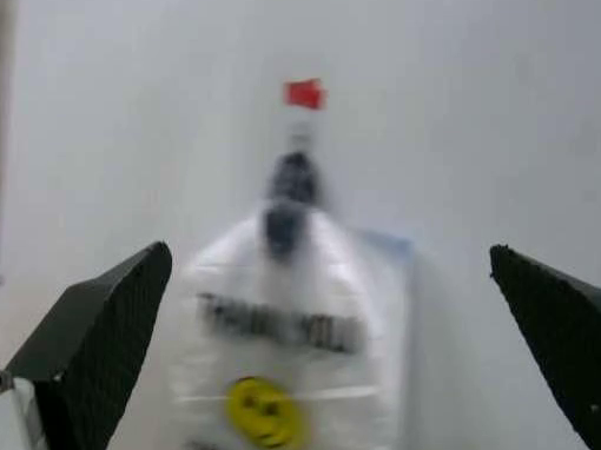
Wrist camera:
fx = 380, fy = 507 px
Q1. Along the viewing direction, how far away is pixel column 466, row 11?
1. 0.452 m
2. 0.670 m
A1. 1

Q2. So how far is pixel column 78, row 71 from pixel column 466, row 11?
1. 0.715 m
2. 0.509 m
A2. 1

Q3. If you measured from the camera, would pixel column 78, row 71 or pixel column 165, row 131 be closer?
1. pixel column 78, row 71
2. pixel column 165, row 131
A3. 2

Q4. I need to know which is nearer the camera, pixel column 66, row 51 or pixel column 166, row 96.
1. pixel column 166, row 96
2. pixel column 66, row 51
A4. 1

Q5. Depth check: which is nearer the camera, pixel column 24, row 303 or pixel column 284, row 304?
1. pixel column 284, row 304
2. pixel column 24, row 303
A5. 1

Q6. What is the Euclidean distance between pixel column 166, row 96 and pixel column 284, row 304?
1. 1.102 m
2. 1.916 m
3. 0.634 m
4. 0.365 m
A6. 4

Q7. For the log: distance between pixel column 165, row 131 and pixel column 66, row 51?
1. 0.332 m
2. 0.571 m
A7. 1

